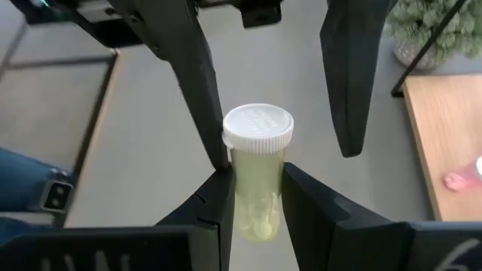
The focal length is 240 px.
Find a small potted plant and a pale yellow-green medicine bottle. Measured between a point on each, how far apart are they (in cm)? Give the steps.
Small potted plant: at (414, 19), depth ≈ 33.5 cm
Pale yellow-green medicine bottle: at (258, 123), depth ≈ 8.9 cm
Gap in the image plane ≈ 28.6 cm
Depth gap = 33.5 - 8.9 = 24.6 cm
Straight-line distance = √(gap in the image plane² + depth gap²) = √(28.6² + 24.6²) = 37.7 cm
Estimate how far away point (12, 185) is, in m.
0.36
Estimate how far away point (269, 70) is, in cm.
44.8
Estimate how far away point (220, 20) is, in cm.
51.7
